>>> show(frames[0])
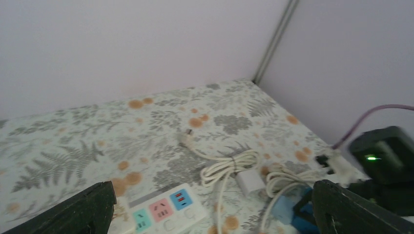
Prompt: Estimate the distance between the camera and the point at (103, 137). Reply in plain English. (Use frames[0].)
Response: I'd say 19.6 inches.

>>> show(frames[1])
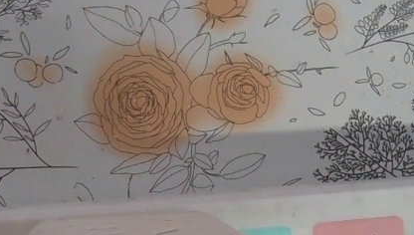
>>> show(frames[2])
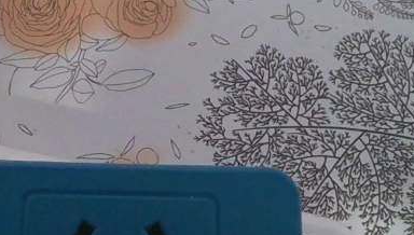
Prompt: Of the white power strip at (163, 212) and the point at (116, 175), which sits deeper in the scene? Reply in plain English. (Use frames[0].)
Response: The point at (116, 175) is farther.

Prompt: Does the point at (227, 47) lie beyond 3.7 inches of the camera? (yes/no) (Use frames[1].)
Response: yes

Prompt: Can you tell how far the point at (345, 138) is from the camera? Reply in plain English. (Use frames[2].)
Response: Close to 7.5 inches.

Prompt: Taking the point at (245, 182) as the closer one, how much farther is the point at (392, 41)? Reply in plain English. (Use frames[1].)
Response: About 1.1 inches further away.

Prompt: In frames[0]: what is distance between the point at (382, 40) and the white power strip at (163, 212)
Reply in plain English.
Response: It comes to 27.4 inches.

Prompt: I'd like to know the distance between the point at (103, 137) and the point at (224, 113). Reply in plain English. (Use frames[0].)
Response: Straight line: 14.1 inches.

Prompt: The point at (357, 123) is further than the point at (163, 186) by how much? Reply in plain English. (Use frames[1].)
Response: Something like 1.0 inches.

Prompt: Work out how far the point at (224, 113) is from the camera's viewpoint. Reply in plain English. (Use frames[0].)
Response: Roughly 26.9 inches from the viewpoint.

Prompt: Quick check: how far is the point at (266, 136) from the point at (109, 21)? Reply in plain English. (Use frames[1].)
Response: About 3.2 inches apart.

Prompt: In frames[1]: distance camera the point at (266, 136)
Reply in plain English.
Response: 7.3 inches.

